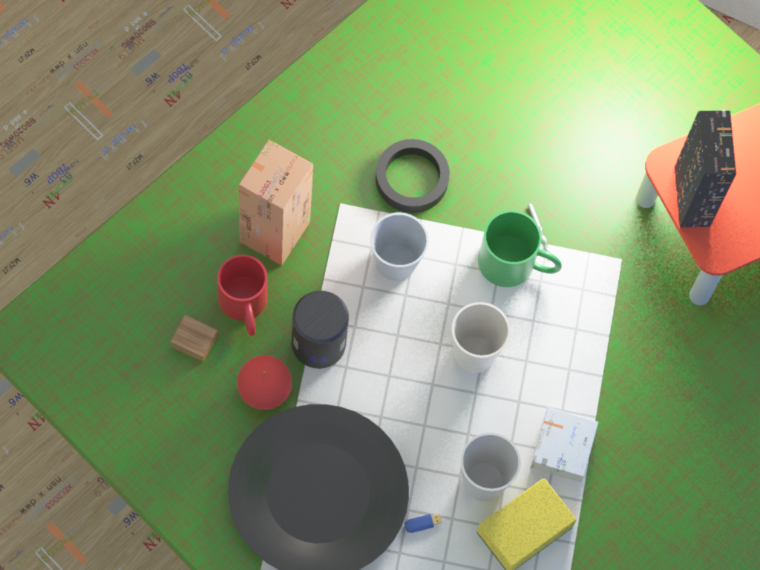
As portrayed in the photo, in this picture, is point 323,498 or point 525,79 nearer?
point 323,498

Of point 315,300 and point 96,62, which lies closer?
point 315,300

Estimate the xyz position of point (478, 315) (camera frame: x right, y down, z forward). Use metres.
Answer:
(0.131, 0.041, 2.966)

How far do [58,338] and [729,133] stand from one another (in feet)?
3.060

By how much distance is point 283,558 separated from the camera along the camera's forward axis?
2.885 meters

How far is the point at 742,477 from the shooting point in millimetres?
2973

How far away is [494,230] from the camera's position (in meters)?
3.044

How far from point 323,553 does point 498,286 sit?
17.62 inches

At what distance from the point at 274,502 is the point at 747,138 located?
803 millimetres

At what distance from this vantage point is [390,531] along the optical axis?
9.524ft

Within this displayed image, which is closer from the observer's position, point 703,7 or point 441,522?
point 441,522

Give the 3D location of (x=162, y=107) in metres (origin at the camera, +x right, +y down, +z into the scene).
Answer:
(-0.381, -0.310, 3.891)

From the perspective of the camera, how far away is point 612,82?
3.175 meters

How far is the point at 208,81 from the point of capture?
154.09 inches

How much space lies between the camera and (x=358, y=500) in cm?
292.9

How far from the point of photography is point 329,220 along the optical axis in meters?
3.076

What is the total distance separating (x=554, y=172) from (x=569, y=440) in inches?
15.85

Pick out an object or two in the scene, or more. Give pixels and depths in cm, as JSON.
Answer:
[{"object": "sponge", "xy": [526, 525], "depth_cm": 289.4}, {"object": "plate", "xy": [318, 489], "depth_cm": 293.1}]
